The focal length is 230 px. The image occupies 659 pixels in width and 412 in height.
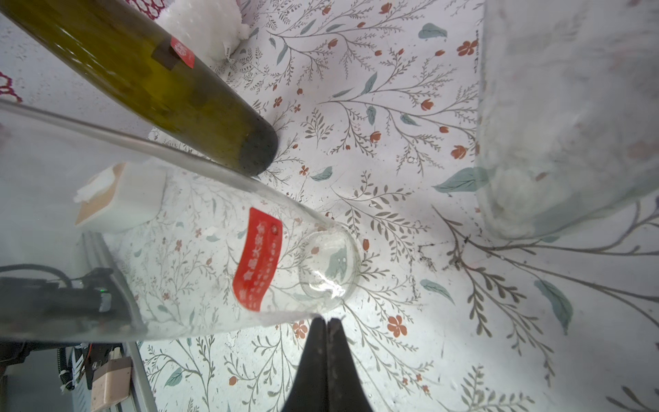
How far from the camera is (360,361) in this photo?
0.180 meters

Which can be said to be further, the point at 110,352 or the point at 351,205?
the point at 110,352

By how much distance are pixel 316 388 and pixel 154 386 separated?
0.349 m

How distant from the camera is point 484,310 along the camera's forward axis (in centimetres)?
15.3

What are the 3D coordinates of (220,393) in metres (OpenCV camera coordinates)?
(-0.109, 0.182, 0.235)

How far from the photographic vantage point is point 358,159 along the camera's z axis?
239 millimetres

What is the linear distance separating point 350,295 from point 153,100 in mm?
235

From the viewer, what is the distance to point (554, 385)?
5.04 inches

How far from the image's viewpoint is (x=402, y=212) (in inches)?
7.85

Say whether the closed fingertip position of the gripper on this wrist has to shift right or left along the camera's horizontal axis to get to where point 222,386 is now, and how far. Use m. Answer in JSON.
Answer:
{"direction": "left", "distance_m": 0.107}

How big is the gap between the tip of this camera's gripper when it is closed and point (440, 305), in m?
0.109

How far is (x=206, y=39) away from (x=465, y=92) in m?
0.408

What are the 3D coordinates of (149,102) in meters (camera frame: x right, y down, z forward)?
(-0.155, -0.081, 0.201)

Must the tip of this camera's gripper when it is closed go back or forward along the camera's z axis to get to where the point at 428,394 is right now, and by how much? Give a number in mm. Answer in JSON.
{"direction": "forward", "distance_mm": 59}

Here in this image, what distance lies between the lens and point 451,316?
0.527 ft

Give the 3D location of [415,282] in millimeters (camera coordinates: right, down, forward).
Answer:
(69, 58, 178)

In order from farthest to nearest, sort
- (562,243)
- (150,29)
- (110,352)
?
(110,352) > (150,29) > (562,243)

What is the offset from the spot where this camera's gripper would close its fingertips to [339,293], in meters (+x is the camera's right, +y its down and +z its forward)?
(0.010, 0.021, 0.099)

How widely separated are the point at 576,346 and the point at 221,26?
0.558m

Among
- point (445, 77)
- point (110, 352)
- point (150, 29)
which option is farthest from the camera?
point (110, 352)

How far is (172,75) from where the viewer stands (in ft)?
0.651

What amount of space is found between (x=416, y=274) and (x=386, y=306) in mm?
33

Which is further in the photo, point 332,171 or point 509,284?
point 332,171

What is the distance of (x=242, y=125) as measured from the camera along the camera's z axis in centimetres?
26.4

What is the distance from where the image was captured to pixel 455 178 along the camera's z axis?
0.613ft

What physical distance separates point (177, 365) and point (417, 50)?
0.434 m

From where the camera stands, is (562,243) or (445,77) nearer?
(562,243)
